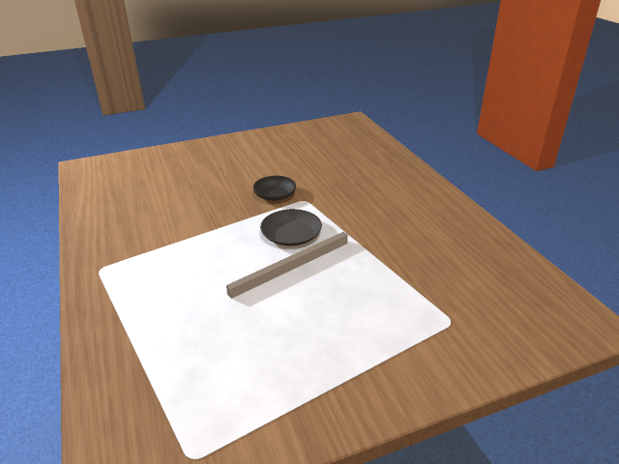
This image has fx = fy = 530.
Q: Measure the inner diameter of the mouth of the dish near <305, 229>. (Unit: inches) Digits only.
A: 3.9
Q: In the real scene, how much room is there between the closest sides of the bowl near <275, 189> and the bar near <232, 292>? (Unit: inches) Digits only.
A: 6.1
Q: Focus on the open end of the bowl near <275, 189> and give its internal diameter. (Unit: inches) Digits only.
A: 3.0
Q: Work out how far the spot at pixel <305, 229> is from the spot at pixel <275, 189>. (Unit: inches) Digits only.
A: 5.8
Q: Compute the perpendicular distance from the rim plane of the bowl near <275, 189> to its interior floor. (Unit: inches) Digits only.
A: 0.6
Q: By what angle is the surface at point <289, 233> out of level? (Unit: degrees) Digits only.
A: 0
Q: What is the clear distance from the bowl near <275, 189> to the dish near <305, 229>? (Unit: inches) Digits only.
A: 1.7
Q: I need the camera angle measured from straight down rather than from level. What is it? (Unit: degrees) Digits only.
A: 55
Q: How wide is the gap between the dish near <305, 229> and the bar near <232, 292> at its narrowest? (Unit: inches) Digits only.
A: 0.7
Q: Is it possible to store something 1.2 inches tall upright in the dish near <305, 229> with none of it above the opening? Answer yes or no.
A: no
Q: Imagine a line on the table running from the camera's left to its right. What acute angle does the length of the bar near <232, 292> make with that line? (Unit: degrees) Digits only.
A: 37
